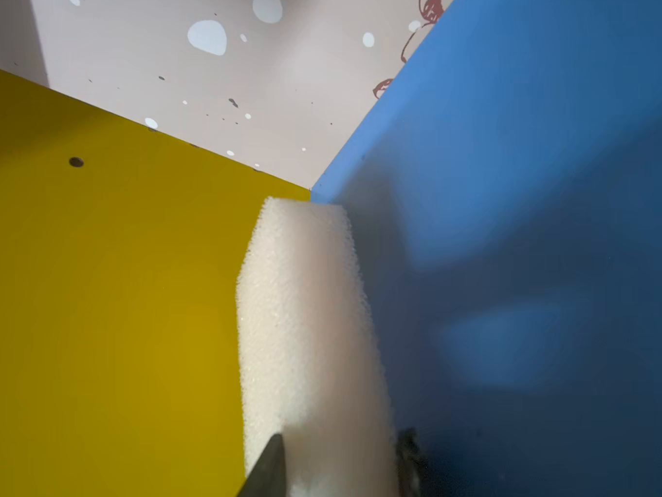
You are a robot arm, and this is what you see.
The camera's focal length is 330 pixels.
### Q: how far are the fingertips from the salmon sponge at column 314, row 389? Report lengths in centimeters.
2.1cm

